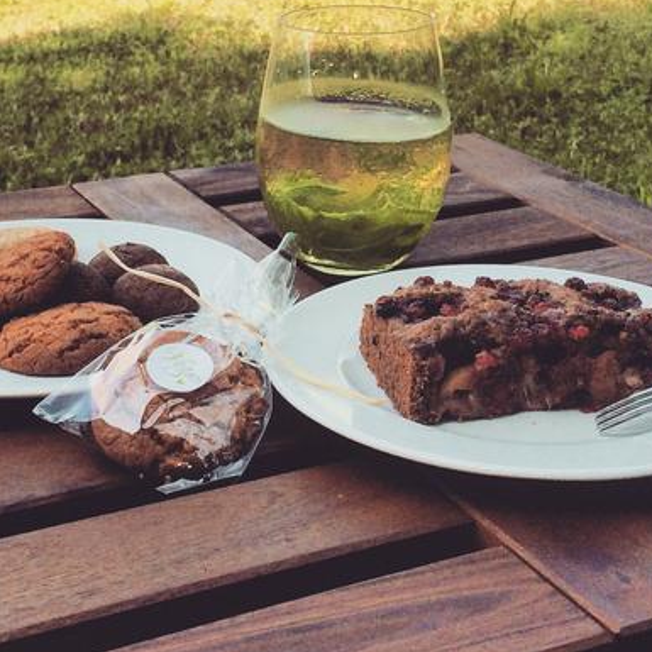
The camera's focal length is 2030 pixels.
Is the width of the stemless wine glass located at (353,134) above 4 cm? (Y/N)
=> Y
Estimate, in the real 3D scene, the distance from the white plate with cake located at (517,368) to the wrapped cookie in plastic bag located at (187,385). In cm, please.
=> about 12.7 cm
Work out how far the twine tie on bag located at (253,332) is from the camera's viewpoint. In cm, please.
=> about 81.8 cm
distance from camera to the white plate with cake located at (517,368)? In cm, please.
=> about 77.9 cm
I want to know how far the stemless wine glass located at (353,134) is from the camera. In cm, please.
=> about 92.4 cm
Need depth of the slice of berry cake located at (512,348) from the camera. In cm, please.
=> about 77.5 cm
